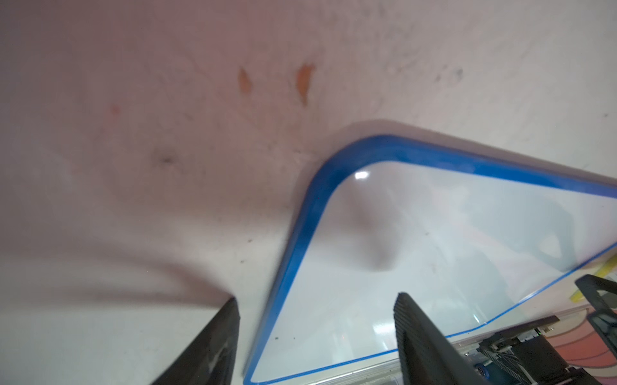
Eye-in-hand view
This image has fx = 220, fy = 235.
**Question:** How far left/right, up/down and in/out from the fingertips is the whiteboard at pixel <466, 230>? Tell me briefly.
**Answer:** Estimate: 7.4 centimeters right, 2.5 centimeters up and 2.1 centimeters forward.

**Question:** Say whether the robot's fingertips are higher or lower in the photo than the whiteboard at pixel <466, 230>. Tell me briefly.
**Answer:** The robot's fingertips are lower in the photo.

